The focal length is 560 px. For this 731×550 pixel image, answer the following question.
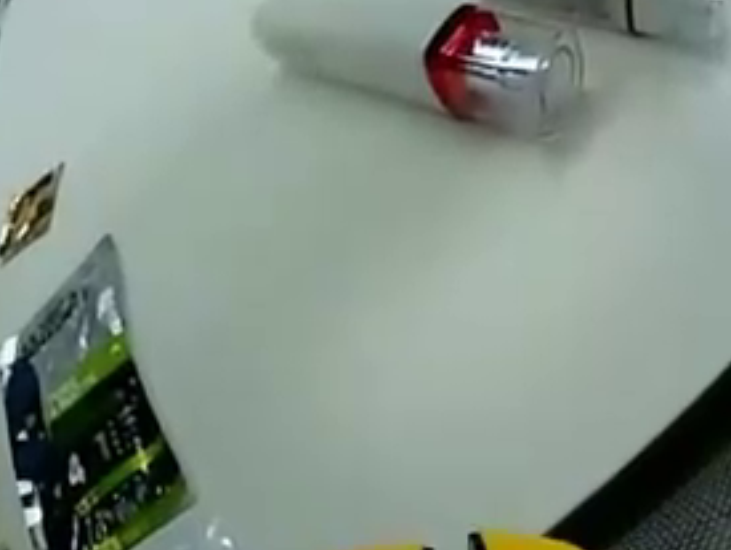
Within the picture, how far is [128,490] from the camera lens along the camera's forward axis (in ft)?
0.713

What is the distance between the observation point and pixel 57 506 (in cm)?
23.1

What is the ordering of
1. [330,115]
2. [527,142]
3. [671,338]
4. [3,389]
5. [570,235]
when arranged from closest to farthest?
[671,338] < [570,235] < [527,142] < [330,115] < [3,389]

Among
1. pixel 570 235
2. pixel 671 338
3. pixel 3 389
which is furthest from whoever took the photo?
pixel 3 389

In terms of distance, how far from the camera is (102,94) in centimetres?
38.8

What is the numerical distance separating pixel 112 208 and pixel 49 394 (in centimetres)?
11.2

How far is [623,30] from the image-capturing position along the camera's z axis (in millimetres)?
212

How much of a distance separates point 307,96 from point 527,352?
0.174 metres

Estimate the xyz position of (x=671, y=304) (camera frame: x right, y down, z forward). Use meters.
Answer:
(0.098, 0.009, 0.162)

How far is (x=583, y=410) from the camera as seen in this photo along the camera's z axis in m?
0.160

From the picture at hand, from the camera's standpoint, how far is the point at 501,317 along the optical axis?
0.185 metres

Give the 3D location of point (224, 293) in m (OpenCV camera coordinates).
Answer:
(-0.062, 0.008, 0.241)

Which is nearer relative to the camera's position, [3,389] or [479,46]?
[479,46]

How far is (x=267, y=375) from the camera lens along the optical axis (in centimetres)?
21.3

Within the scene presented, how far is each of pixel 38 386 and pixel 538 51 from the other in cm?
29.7

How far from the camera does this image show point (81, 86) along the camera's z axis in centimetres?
41.7

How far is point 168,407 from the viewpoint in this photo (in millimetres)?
228

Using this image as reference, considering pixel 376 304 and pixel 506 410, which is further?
pixel 376 304

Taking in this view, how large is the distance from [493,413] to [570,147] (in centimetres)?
10.5

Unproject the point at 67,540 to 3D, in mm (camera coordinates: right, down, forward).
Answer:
(-148, 124, 221)

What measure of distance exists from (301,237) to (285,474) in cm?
9.7

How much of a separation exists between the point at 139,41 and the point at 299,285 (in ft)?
1.009

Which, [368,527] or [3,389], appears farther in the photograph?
[3,389]
